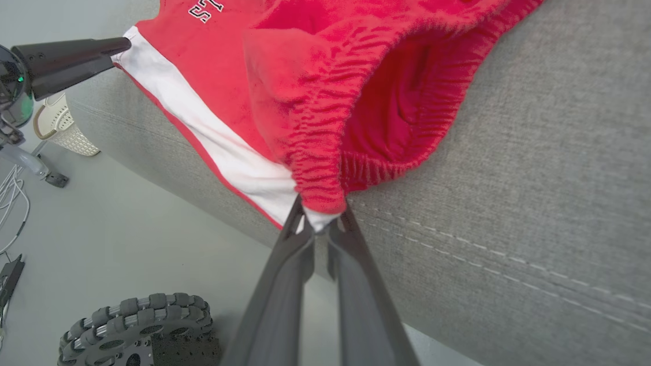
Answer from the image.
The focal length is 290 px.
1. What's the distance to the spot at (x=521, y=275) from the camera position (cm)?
about 11.0 cm
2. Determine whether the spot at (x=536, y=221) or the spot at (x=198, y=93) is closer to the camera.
the spot at (x=536, y=221)
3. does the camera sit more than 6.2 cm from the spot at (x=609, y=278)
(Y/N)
Y
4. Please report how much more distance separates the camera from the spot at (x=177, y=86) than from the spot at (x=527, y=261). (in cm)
about 7.9 cm
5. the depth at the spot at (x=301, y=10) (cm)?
about 13.4 cm
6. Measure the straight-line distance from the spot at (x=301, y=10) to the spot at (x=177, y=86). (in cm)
about 10.6 cm
